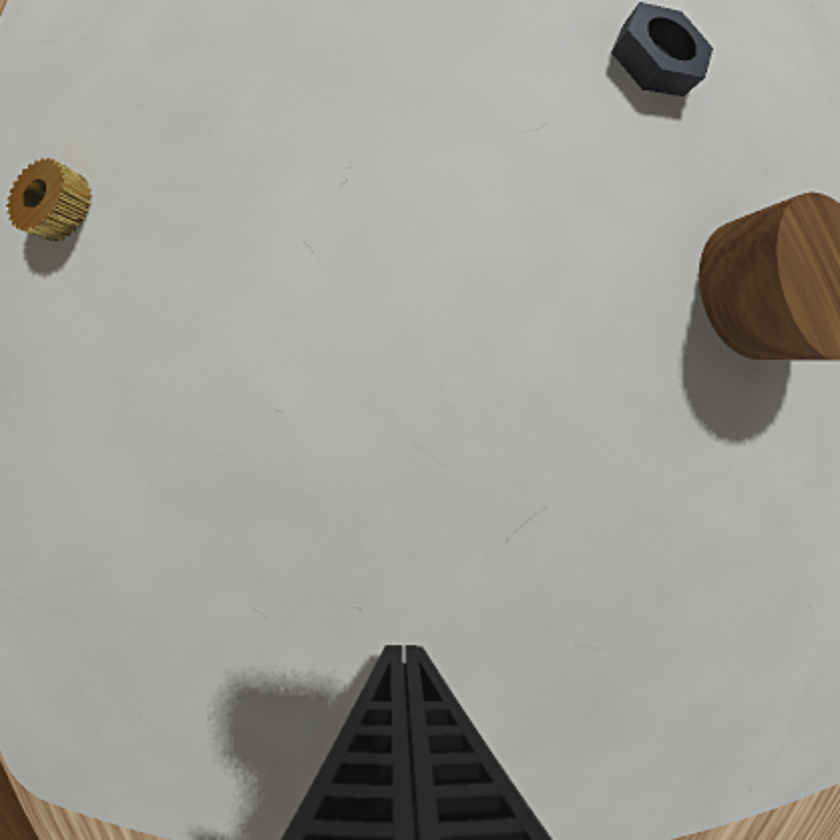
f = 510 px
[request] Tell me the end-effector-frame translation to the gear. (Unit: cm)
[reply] Head 8.9 cm left, 11.9 cm up and 0.3 cm forward.
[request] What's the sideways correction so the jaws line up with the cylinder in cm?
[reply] About 8.8 cm right.
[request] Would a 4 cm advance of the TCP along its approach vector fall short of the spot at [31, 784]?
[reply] nope
